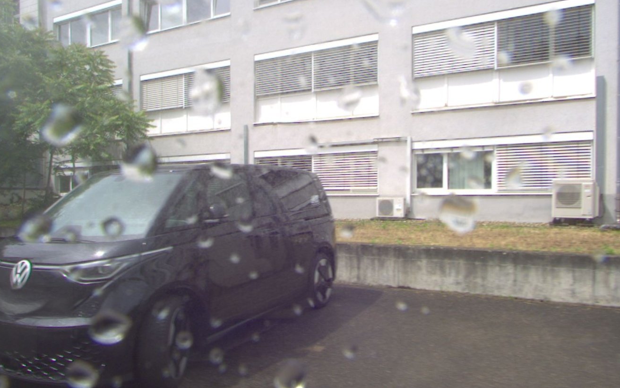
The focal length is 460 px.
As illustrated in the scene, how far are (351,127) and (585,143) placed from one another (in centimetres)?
594

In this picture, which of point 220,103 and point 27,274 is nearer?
point 27,274

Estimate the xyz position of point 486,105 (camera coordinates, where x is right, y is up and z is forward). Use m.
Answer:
(4.60, 2.22, 12.35)

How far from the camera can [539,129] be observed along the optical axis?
11660 mm

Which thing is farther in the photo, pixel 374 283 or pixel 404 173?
pixel 404 173

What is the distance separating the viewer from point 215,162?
641 inches

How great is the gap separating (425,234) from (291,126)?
262 inches

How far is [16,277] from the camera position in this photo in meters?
3.50

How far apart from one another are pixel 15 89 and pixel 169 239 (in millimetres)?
13258

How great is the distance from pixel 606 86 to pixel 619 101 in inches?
16.9

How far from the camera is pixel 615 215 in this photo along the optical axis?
36.0 feet

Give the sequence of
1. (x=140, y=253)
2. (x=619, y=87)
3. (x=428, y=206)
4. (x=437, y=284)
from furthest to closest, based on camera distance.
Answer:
(x=428, y=206) → (x=619, y=87) → (x=437, y=284) → (x=140, y=253)

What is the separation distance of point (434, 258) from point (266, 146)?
8855 millimetres

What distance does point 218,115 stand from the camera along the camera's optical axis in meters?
16.3

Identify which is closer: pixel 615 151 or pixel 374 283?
pixel 374 283

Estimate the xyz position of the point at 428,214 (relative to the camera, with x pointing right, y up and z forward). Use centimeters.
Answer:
(324, -55, 1286)

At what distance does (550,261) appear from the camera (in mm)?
6701

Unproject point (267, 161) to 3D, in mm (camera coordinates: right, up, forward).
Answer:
(-1642, 1192, 17644)

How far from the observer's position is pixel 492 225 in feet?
36.6

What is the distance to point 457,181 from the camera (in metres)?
12.9

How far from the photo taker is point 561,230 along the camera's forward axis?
10.4m

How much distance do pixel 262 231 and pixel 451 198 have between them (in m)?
8.67

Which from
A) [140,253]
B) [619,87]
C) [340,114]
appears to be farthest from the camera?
[340,114]
